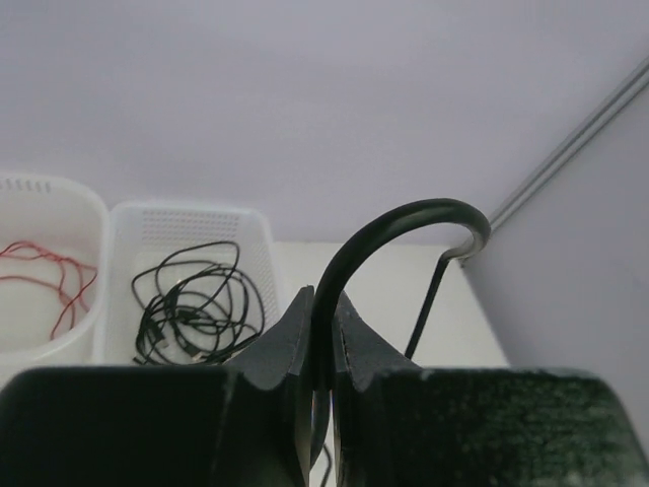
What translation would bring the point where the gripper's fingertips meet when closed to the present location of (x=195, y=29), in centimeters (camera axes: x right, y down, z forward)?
(-15.4, -27.8, 31.8)

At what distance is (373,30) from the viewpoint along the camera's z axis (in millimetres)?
521

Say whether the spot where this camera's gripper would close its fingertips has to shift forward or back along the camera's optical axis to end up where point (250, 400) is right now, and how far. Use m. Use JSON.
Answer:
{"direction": "back", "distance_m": 0.107}

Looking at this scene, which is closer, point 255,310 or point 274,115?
point 274,115

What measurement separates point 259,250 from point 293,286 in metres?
0.119

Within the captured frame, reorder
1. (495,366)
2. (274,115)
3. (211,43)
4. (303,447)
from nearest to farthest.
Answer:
(303,447), (211,43), (274,115), (495,366)

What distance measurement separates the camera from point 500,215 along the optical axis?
961 mm

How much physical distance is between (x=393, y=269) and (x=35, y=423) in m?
0.908

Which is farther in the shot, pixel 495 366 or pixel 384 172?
pixel 495 366

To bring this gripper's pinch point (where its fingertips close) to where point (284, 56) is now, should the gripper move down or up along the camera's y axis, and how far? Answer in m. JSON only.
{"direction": "up", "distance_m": 0.271}

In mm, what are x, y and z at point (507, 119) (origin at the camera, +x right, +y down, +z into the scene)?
(326, -235, 712)

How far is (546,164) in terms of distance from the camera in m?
0.843

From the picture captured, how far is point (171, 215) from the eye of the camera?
68.6 centimetres

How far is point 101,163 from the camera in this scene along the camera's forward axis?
58.8cm

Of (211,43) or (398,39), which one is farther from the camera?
(398,39)

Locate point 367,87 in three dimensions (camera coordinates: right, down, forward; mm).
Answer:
(61, -241, 590)

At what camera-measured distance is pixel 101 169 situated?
0.596 metres

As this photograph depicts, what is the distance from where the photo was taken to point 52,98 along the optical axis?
0.493 metres

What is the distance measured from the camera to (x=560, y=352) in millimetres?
831

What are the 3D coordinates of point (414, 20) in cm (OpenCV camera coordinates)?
(11.6, -30.3, 52.2)

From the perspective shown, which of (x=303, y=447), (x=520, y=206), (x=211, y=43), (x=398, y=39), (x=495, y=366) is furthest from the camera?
(x=520, y=206)

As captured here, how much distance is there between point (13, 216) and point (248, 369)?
701 mm

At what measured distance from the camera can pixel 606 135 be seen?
75.1 cm

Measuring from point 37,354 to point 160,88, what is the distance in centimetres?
35.3

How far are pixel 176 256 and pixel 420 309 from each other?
517 mm

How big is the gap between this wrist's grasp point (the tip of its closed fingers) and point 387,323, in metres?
0.697

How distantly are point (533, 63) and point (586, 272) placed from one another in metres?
0.420
